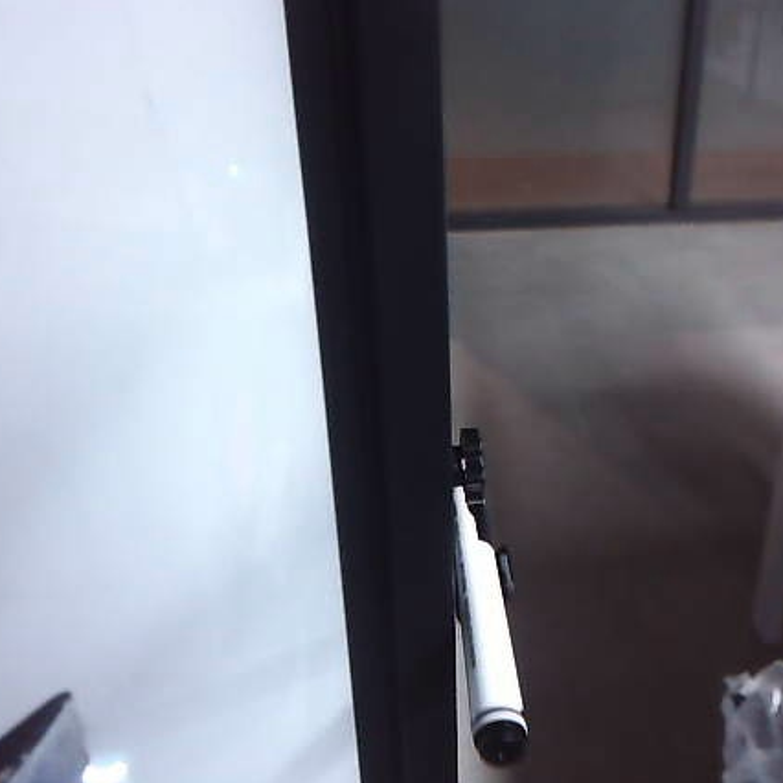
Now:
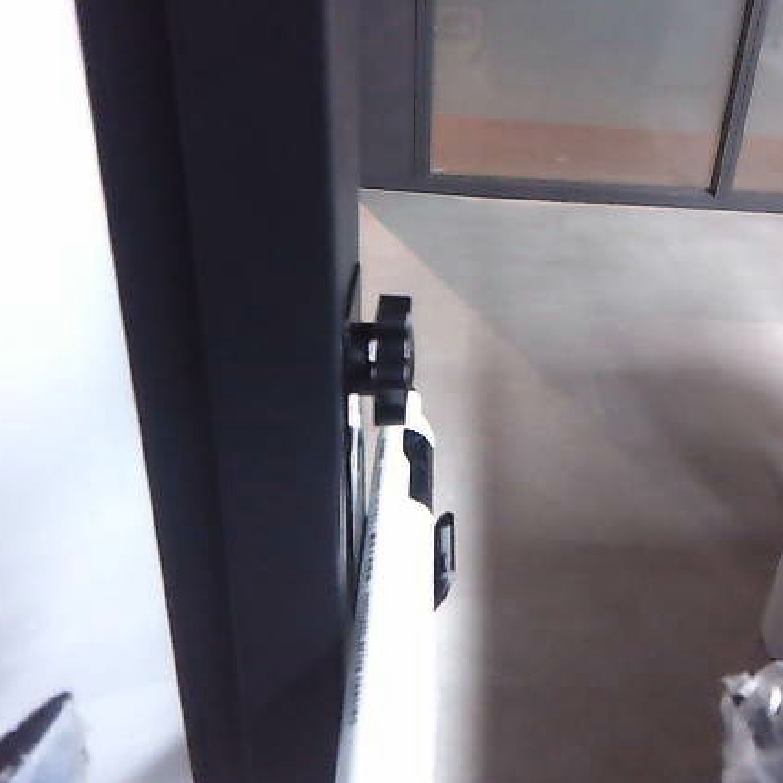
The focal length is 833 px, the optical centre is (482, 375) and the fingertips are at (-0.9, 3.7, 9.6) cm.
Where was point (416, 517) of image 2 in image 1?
[484, 551]
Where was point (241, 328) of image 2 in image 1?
[404, 464]
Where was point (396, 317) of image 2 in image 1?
[473, 444]
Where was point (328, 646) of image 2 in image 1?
[447, 634]
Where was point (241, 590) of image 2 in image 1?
[399, 604]
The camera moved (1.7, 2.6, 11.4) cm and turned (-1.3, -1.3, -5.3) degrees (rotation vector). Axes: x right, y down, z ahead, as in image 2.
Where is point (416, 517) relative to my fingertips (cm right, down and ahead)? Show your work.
In image 1: (484, 551)
Lens distortion: small
Without the rotation = (484, 551) rotated by (1.3, 1.3, 5.3) degrees = (488, 532)
Shift in x = 488 − 416 = 72 px
Pixels from centre = 488 − 482 = 6 px
Depth = (focal length × move right − pixels from centre × move ahead) / shift = (833 × 1.7 − 6 × 11.4) / 72 = (1416.1 − 68.4) / 72 = 1347.7 / 72 = 18.7 cm
Right of the camera = (x − centre x) × depth / focal length = (416 − 482) × 18.7 / 833 = -1.5 cm
Down from the camera = (y − centre y) × depth / focal length = (517 − 375) × 18.7 / 833 = 3.2 cm
From the fingertips = (right, down, depth) − fingertips = (-1.5, 3.2, 18.7) − (-0.9, 3.7, 9.6) = (-0.6, -0.5, 9.1) cm
Between the fingers? no
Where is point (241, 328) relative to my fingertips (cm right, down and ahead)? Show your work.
In image 1: (404, 464)
Lens distortion: small
Without the rotation = (404, 464) rotated by (1.3, 1.3, 5.3) degrees = (416, 438)
Shift in x = 416 − 241 = 175 px
Pixels from centre = 416 − 482 = -66 px
Depth = (focal length × move right − pixels from centre × move ahead) / shift = (833 × 1.7 − (-66) × 11.4) / 175 = (1416.1 − (-752.4)) / 175 = 2168.5 / 175 = 12.4 cm
Right of the camera = (x − centre x) × depth / focal length = (241 − 482) × 12.4 / 833 = -3.6 cm
Down from the camera = (y − centre y) × depth / focal length = (328 − 375) × 12.4 / 833 = -0.7 cm
From the fingertips = (right, down, depth) − fingertips = (-3.6, -0.7, 12.4) − (-0.9, 3.7, 9.6) = (-2.7, -4.4, 2.8) cm
Between the fingers? no
